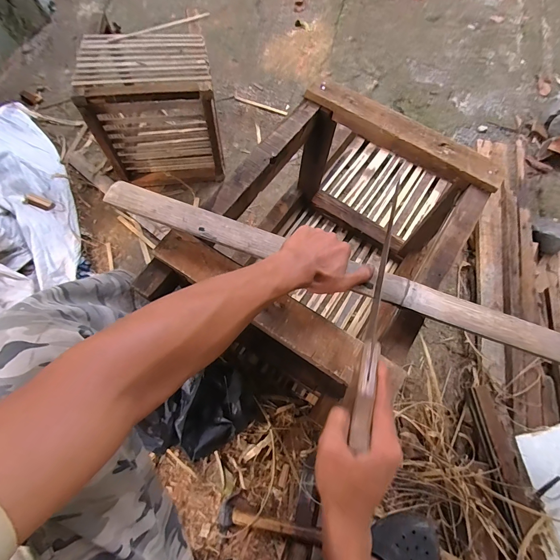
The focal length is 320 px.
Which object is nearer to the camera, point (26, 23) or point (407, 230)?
point (407, 230)

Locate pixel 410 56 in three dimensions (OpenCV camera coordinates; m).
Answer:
(0.508, -0.870, 1.263)

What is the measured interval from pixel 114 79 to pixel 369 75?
2.920 ft

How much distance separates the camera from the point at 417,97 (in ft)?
3.882

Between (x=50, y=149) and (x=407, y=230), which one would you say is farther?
(x=50, y=149)

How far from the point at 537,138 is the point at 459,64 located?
42.0 cm

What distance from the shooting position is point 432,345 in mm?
843

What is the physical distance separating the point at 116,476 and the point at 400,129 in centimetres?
68.9

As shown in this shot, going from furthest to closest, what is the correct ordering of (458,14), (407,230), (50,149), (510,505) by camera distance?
(458,14) > (50,149) > (407,230) > (510,505)

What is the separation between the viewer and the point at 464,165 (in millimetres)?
589

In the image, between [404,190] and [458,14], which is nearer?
[404,190]

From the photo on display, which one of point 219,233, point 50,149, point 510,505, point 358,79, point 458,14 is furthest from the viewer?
point 458,14

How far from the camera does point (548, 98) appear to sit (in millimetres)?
1159

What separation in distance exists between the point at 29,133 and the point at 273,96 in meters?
0.810

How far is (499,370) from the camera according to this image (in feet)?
2.580

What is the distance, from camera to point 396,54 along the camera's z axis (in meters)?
1.263

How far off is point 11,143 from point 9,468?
1145 mm

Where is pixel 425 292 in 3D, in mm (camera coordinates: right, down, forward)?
(202, 17, 450)

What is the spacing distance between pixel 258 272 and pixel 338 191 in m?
0.728

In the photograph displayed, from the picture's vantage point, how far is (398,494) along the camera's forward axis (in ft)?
2.331

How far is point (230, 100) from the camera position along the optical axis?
114.1 cm

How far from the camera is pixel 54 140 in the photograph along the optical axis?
1.050 meters

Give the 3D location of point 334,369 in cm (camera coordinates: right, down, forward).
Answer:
(7.6, 12.6, 45.5)
